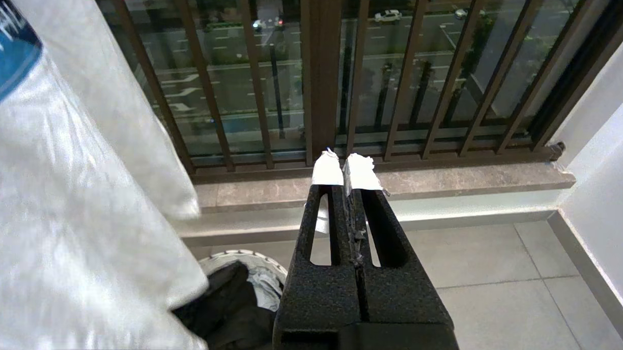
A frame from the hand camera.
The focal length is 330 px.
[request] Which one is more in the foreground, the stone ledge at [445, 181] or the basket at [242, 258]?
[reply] The basket.
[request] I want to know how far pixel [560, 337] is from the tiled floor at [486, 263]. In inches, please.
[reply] 11.9 inches.
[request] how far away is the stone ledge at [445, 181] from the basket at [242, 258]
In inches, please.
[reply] 27.7 inches.
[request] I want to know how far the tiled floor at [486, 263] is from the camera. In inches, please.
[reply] 47.5 inches.
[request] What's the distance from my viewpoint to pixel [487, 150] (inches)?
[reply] 44.5 inches.
